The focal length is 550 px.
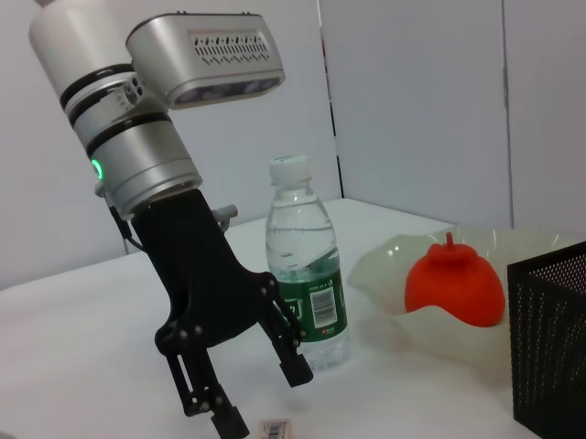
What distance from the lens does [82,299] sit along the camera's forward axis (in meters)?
0.710

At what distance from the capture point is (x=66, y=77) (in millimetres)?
311

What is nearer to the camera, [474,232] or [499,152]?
[474,232]

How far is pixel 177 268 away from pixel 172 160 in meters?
0.063

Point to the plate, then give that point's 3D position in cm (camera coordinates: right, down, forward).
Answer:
(403, 279), at (10.4, 5.9, 55.5)

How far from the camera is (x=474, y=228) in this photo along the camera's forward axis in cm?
59.1

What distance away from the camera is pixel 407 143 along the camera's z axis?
83.4 centimetres

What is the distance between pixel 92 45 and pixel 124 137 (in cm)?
5.3

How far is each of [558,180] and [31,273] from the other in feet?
2.394

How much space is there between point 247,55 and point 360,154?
67.3cm

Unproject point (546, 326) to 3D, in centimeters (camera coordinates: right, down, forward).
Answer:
(14.2, 6.1, 32.2)

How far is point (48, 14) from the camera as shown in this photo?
309 mm

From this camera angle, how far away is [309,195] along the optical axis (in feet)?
1.449

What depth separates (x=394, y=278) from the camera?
553 mm

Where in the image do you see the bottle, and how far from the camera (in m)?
(304,265), 0.438 m

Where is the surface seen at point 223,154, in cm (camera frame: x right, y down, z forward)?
(-12.6, -11.2, 93.3)

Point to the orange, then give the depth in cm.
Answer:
[455,284], 48.0 cm

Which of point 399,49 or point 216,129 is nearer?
point 399,49

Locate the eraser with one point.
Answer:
[276, 428]

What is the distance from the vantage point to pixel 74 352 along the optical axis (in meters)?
0.567
